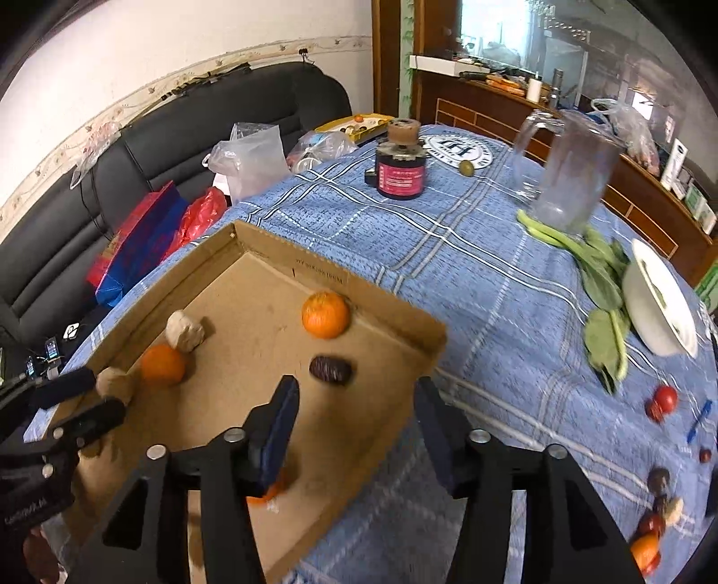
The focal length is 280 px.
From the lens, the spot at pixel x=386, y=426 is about 6.1 inches away.
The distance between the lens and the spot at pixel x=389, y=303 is 6.6 inches.
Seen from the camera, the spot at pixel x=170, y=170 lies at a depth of 27.2 inches.
